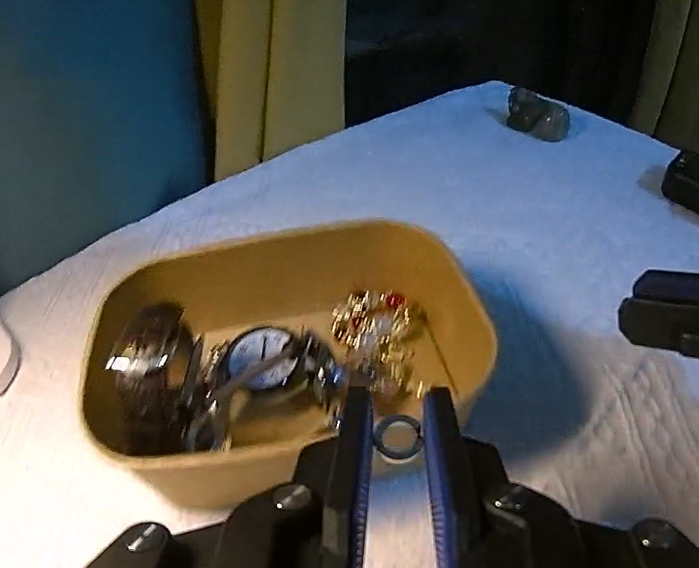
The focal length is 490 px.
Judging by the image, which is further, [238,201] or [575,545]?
[238,201]

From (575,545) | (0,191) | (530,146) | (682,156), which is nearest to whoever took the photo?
(575,545)

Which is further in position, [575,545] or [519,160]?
[519,160]

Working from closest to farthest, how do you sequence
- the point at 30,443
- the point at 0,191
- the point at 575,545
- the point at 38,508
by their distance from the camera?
the point at 575,545, the point at 38,508, the point at 30,443, the point at 0,191

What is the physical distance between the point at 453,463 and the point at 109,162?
0.339 meters

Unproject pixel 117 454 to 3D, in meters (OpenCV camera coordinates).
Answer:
(-0.083, 0.059, 0.149)

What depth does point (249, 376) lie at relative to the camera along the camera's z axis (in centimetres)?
20.0

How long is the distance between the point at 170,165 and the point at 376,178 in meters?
0.171

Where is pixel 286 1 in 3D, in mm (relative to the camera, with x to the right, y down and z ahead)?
(-51, -208, 315)

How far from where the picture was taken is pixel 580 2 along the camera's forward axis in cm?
75.7

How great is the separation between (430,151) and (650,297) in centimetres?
29.7

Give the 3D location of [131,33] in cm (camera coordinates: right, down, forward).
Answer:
(-16.2, -17.9, 29.1)

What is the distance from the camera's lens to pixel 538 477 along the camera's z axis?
0.187 m

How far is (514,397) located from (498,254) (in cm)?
11.3

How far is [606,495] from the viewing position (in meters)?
0.175

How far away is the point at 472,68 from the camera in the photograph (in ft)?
3.409

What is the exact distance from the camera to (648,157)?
15.65 inches

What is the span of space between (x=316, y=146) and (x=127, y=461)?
34.8 cm

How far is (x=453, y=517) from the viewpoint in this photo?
76 mm

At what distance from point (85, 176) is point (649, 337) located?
1.188ft

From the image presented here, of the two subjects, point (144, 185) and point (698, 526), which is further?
point (144, 185)

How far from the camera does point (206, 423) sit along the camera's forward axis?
7.61 inches

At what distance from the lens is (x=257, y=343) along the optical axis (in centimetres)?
24.1
